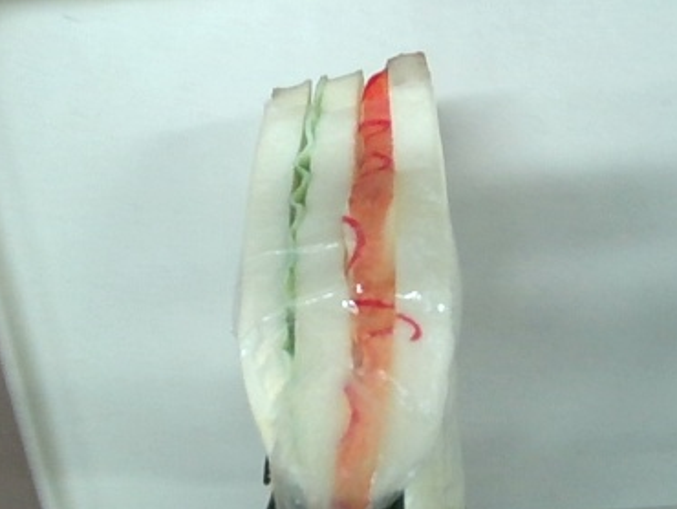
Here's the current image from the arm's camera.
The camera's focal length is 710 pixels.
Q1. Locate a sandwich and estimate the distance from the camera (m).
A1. [354, 319], 0.14 meters

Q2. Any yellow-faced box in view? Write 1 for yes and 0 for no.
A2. 0

